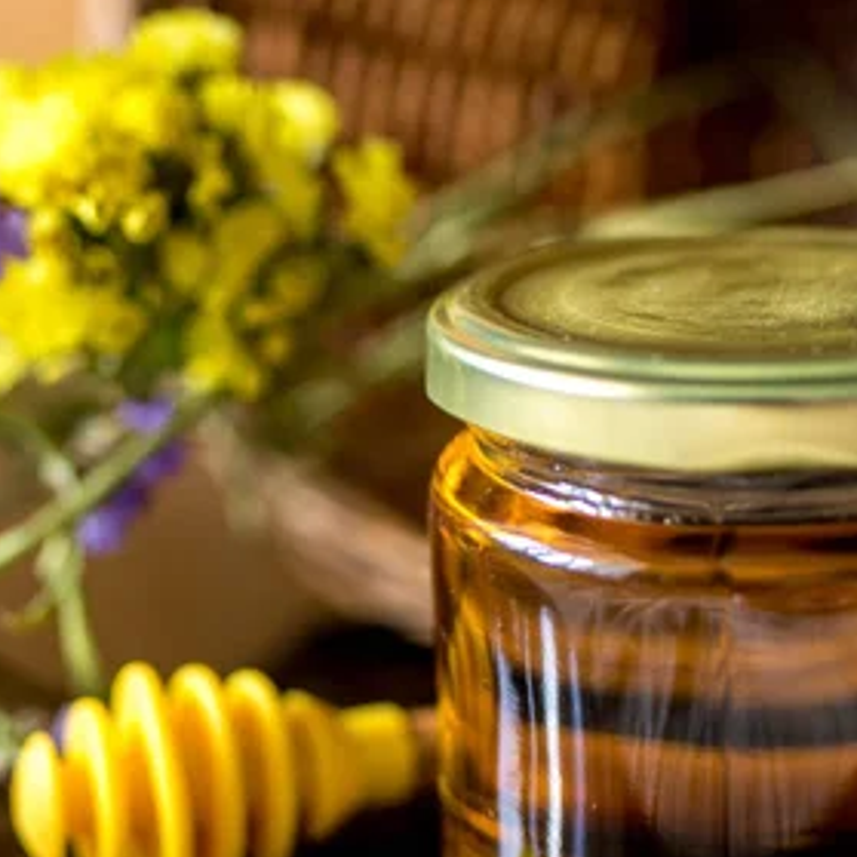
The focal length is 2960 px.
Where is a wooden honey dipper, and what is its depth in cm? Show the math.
Position in the image: (204, 781)
Edge pixels: (10, 809), (431, 747)
Apparent size = √((431 − 10)² + (809 − 747)²) = 426 px
Physical size ≈ 5.2 cm
Distance = focal length × physical size / apparent size = 2960 × 5.2 / 426 = 36.1 cm
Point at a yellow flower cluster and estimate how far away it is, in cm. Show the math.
Position in the image: (170, 210)
Edge pixels: (1, 195), (413, 191)
Apparent size = √((413 − 1)² + (195 − 191)²) = 412 px
Physical size ≈ 5.2 cm
Distance = focal length × physical size / apparent size = 2960 × 5.2 / 412 = 37.4 cm
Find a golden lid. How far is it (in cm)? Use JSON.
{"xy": [760, 348], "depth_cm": 30.6}
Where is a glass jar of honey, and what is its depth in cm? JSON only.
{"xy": [760, 637], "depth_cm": 30.6}
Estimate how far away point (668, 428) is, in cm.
29.8
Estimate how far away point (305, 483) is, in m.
0.451
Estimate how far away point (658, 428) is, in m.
0.299
